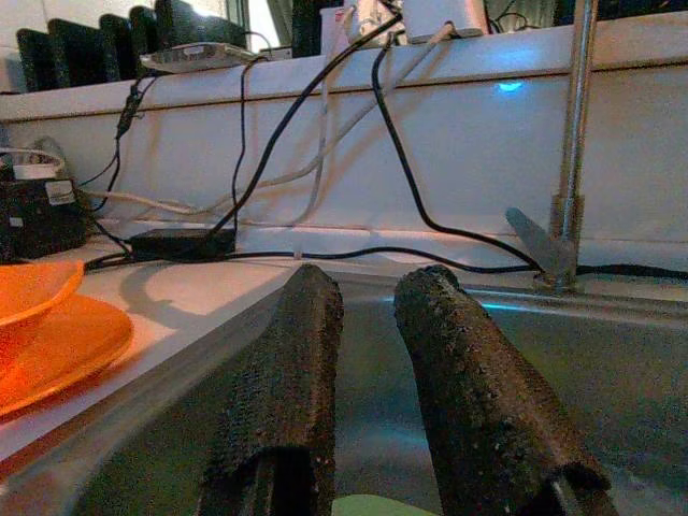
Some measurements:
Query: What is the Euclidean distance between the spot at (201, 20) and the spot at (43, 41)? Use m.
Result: 0.313 m
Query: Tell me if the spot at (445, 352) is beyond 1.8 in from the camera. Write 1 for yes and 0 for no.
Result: 1
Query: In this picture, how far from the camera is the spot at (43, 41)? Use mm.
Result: 738 mm
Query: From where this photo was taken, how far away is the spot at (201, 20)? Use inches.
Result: 25.6 in
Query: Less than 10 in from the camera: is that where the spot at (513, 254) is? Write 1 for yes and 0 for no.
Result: 0
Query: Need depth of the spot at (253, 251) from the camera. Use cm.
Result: 57.5 cm
